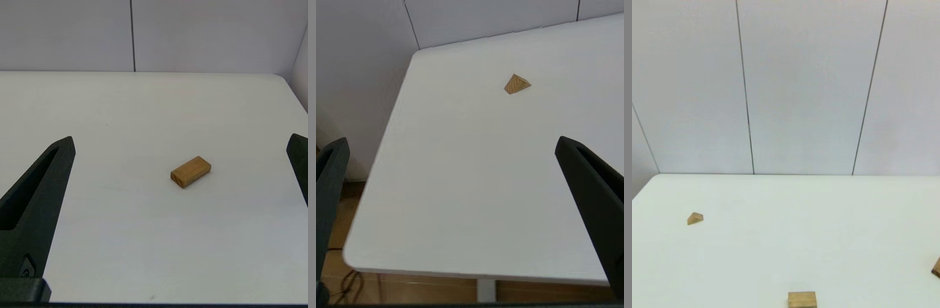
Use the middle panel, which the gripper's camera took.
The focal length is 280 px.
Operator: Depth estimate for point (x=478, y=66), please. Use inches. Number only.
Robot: 25.0
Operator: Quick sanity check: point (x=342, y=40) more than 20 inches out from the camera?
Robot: Yes
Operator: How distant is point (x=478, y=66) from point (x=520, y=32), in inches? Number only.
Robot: 6.4
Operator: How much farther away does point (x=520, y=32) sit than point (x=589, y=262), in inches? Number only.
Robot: 14.7
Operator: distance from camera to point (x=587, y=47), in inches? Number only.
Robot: 24.3
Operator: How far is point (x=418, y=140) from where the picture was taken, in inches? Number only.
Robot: 19.8
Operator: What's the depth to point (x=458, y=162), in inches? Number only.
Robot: 17.9
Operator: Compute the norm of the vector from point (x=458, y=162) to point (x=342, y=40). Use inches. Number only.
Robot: 21.7
